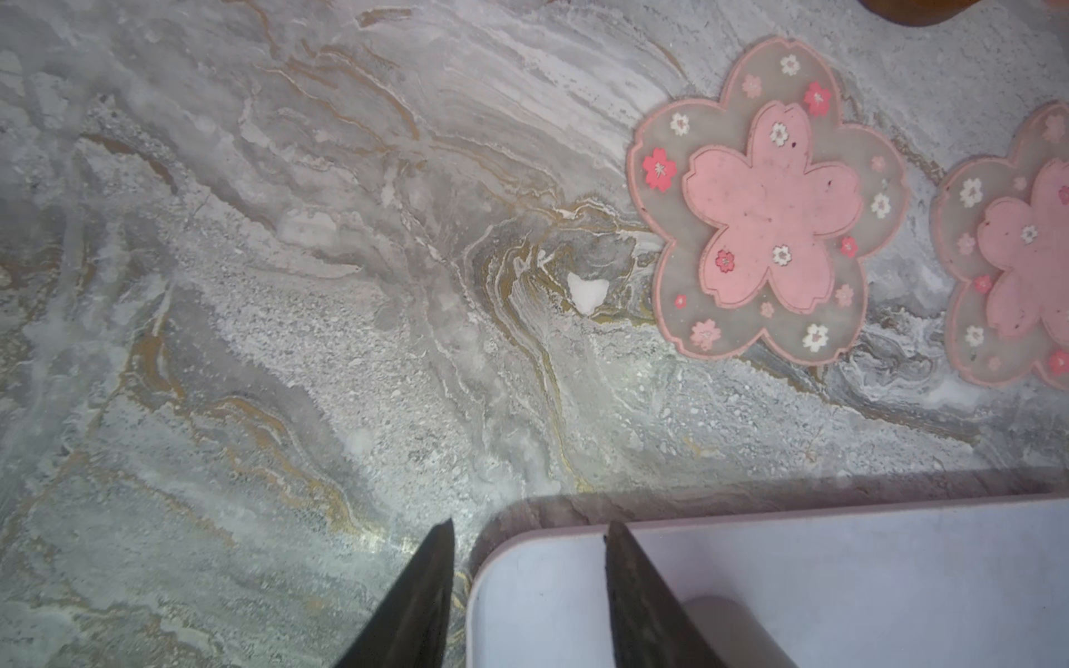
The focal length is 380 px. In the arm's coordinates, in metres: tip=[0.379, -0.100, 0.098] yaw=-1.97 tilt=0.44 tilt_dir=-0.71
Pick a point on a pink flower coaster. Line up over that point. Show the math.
Pink flower coaster: pixel (770, 191)
Going straight down, the gripper lands at: (500, 429)
Offset right in the image ≈ 0.138 m
Offset up in the image ≈ 0.109 m
Image right, in the arm's axes = (cos(yaw), sin(yaw)) = (cos(-1.97), sin(-1.97)) = (-0.389, -0.921)
Image up, in the arm's axes = (-sin(yaw), cos(yaw)) = (0.921, -0.389)
Move = offset right * image right + offset up * image up = 0.138 * (-0.389, -0.921) + 0.109 * (0.921, -0.389) = (0.047, -0.169) m
Target = tip + move = (0.379, -0.100) + (0.047, -0.169) = (0.426, -0.269) m
Length of the move = sqrt(0.047^2 + (-0.169)^2) = 0.175 m
Already lined up (within 0.02 m)? 0.175 >= 0.02, so no
